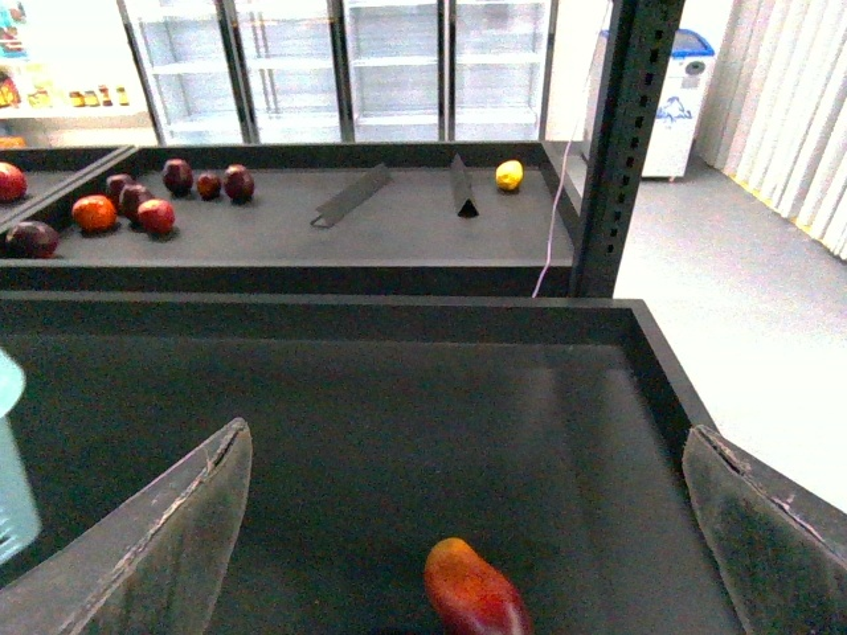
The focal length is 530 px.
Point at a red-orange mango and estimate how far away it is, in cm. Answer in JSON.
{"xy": [469, 595], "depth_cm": 44.2}
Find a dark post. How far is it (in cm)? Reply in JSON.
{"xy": [635, 132], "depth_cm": 66.4}
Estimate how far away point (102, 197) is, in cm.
119.7
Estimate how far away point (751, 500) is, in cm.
8.1
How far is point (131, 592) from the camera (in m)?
0.07
